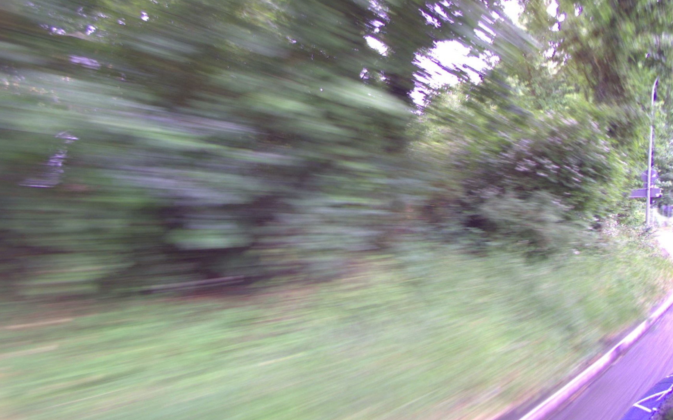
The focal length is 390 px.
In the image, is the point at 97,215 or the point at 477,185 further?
the point at 477,185

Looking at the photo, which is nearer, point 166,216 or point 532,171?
point 166,216

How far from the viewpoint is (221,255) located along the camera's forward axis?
4.74 metres

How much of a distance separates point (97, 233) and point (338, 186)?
2160 millimetres

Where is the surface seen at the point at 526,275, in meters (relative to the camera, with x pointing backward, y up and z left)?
(-5.93, -0.97, -2.90)

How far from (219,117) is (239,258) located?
4.72 feet

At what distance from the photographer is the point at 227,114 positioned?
155 inches

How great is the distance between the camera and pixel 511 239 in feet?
23.8

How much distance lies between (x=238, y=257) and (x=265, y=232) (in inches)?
16.5

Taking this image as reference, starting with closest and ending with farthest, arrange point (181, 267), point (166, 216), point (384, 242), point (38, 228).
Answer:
point (38, 228) < point (181, 267) < point (166, 216) < point (384, 242)

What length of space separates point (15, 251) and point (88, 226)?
2.57 ft

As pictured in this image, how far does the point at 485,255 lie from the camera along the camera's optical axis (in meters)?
7.12

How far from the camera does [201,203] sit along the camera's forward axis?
367 centimetres

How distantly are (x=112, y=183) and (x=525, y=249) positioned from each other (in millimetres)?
5713

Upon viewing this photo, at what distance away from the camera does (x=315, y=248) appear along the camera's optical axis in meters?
3.49

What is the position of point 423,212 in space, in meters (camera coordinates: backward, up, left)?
(-8.37, -0.05, -1.88)

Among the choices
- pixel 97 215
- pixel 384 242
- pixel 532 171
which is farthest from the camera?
pixel 532 171

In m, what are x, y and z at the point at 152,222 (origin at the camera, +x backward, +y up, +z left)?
(-3.90, -0.12, 1.86)

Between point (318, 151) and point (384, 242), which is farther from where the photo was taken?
point (384, 242)

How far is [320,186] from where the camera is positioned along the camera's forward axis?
12.3 ft

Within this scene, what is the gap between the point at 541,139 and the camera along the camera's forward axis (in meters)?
9.92

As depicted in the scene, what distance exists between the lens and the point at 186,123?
3.88 meters

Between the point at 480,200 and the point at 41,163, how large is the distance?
7.95 meters
